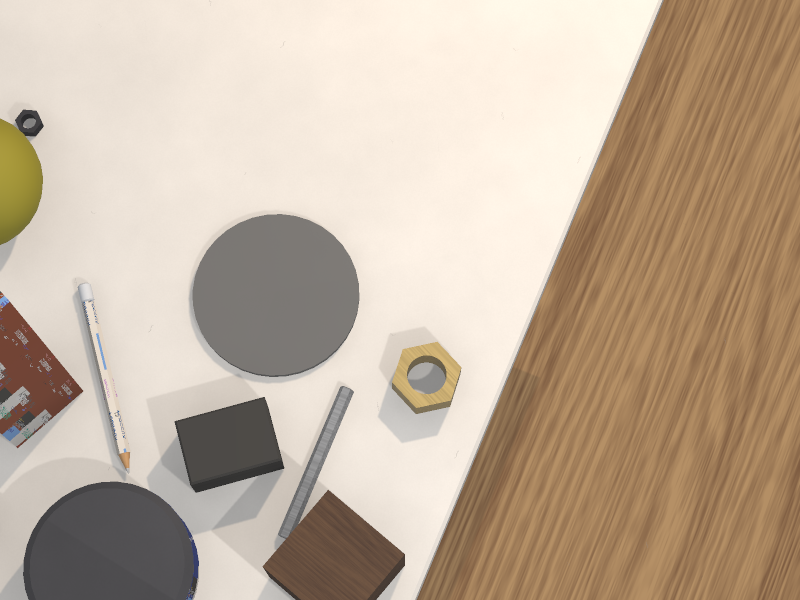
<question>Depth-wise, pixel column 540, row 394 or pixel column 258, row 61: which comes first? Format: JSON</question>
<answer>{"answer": "pixel column 258, row 61"}</answer>
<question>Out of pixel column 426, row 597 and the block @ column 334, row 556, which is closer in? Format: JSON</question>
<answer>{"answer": "block @ column 334, row 556"}</answer>
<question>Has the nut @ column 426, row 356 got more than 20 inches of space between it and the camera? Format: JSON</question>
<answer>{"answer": true}</answer>
